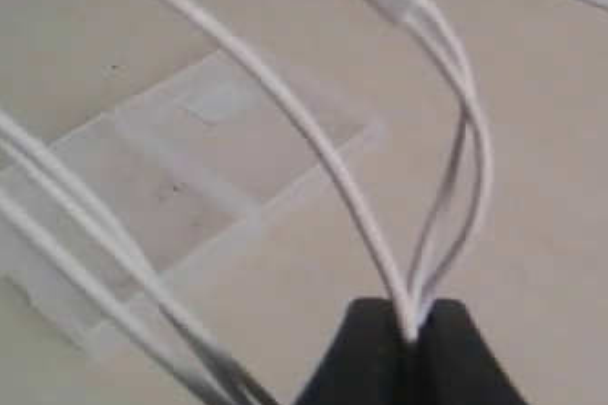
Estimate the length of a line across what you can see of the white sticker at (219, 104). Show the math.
True size ≈ 3.3 cm
Edge pixels: (200, 116), (247, 88)
Size in the image = √((247 − 200)² + (116 − 88)²) = 55 px
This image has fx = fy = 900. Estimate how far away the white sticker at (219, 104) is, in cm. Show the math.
Depth = focal length × true size / size in the image = 900 × 3.3 / 55 = 54.0 cm
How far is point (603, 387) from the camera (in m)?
0.385
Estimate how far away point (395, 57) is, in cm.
56.7
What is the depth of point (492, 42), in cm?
58.3
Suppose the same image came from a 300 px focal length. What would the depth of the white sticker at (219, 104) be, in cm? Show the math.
Depth = focal length × true size / size in the image = 300 × 3.3 / 55 = 18.0 cm
